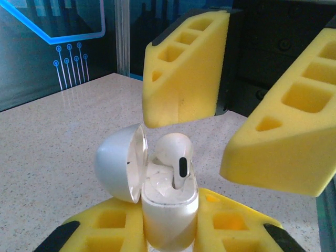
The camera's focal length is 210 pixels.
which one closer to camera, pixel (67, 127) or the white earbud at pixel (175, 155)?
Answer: white earbud at pixel (175, 155)
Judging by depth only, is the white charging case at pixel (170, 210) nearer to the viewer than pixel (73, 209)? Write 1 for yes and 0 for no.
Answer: 1
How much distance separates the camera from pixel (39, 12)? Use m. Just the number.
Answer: 0.521
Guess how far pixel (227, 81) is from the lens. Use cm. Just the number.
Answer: 12.2
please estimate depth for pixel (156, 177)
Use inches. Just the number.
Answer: 3.0
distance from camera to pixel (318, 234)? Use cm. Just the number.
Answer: 29.9
